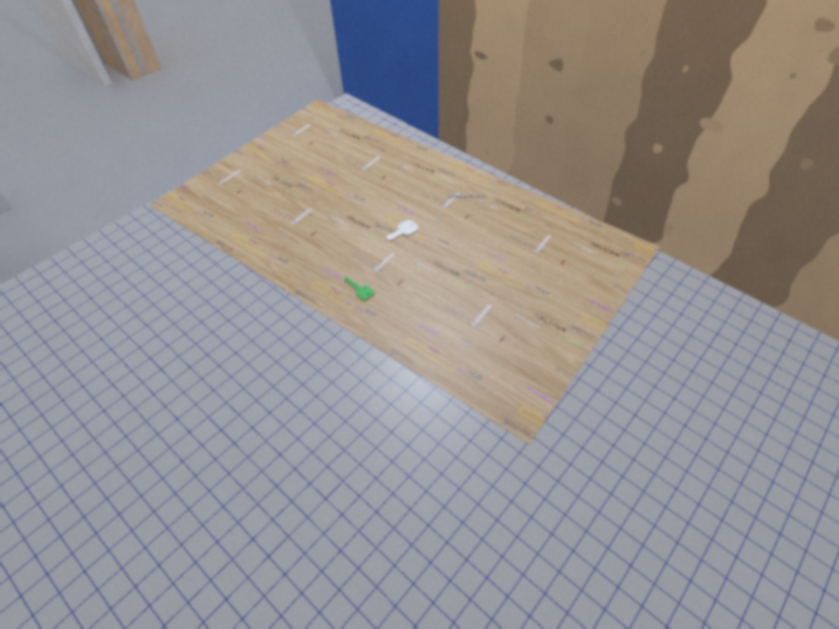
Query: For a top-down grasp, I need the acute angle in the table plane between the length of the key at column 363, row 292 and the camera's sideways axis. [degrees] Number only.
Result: 45
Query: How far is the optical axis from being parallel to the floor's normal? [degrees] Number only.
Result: 38
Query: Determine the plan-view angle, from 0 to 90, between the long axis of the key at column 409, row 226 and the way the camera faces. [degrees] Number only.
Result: 54
